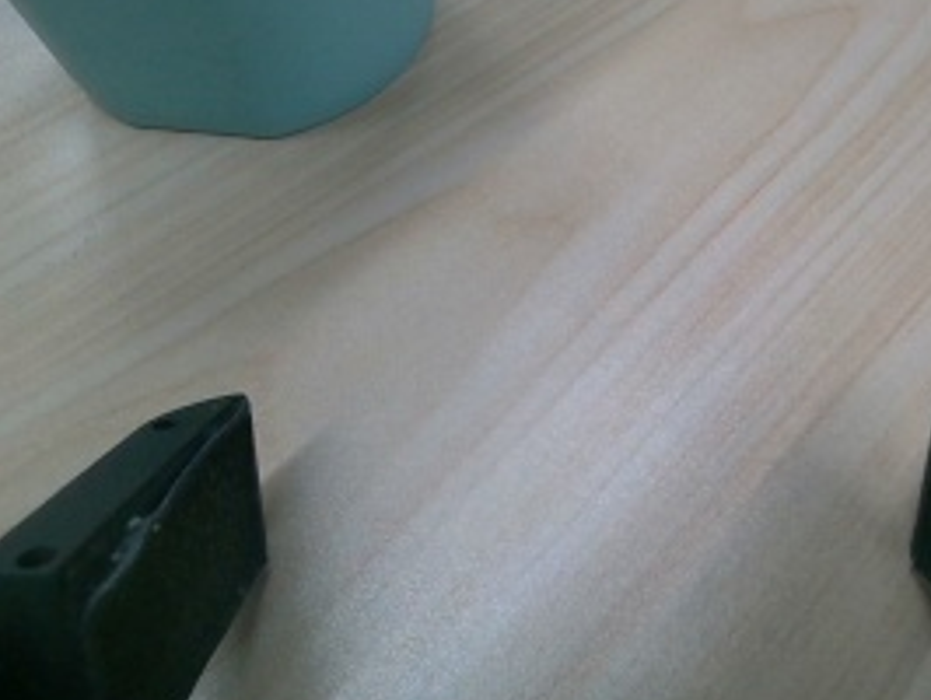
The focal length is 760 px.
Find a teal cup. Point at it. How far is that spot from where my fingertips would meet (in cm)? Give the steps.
Where the fingertips would meet: at (576, 432), depth ≈ 11.4 cm
Teal cup: at (218, 47), depth ≈ 11.8 cm
Forward = object depth - fingertip depth = 11.8 - 11.4 = 0.4 cm
Right of the fingertips ≈ -5.5 cm
Down from the fingertips ≈ -6.0 cm
Straight-line distance = √(forward² + right² + down²) = √(0.4² + (-5.5)² + (-6.0)²) = 8.1 cm
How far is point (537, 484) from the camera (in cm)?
10.8
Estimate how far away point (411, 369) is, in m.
0.12
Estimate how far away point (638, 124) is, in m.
0.14
